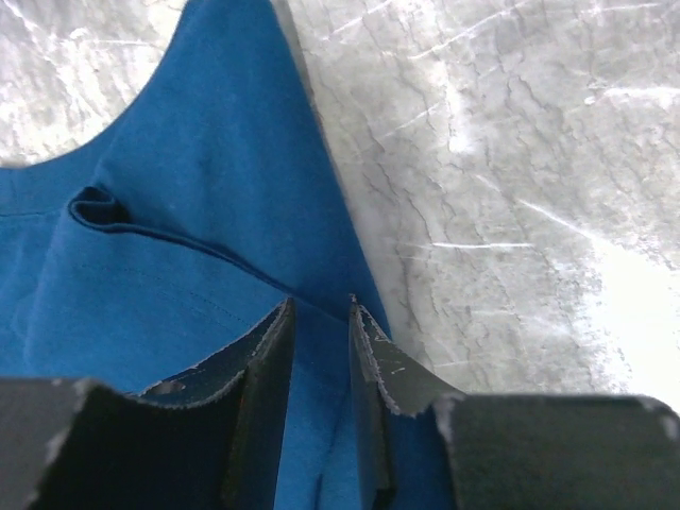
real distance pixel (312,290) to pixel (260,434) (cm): 7
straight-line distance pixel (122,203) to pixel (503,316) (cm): 16
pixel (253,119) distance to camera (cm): 15
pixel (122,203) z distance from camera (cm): 18
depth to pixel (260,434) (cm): 9
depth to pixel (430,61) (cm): 14
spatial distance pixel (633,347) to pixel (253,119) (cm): 15
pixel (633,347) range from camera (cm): 13
